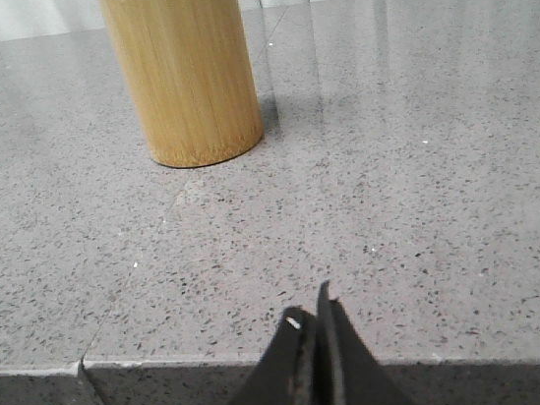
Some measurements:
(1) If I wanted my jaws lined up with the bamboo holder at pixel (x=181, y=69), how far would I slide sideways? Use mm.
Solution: Left 75 mm.
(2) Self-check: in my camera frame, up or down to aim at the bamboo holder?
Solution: Up.
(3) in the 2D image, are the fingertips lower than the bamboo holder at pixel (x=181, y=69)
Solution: Yes.
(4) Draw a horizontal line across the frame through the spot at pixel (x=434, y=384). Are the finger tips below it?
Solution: No.
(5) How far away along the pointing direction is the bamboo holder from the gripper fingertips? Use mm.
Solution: 192 mm.
